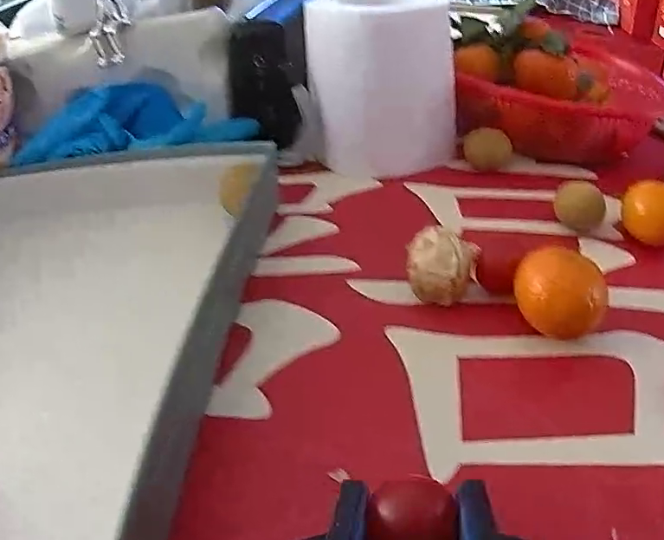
Operator: Is it the small red tomato at (410, 526) or the grey tray at (215, 310) that's closer to the camera?
Robot: small red tomato
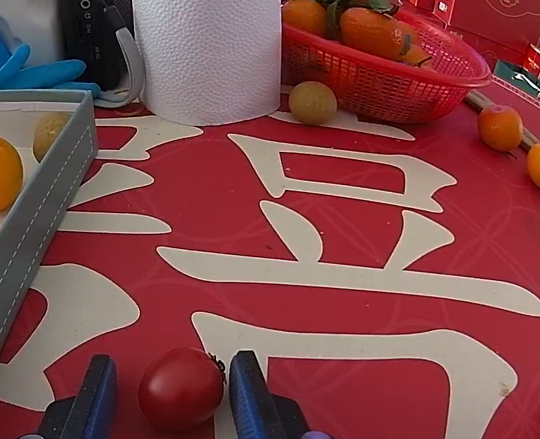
Operator: Is it the red cherry tomato at (181, 388) or the point at (437, 87) that's closer to the camera?
Robot: red cherry tomato at (181, 388)
